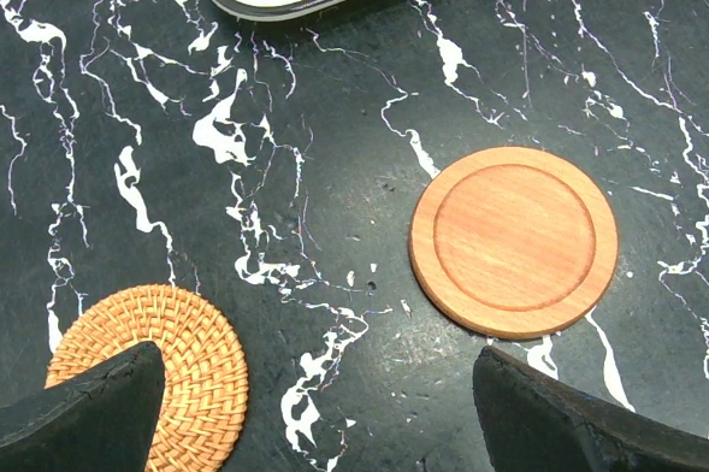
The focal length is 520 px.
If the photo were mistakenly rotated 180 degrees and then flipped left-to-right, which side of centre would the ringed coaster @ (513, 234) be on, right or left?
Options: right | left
right
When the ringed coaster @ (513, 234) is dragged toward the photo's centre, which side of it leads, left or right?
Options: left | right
left
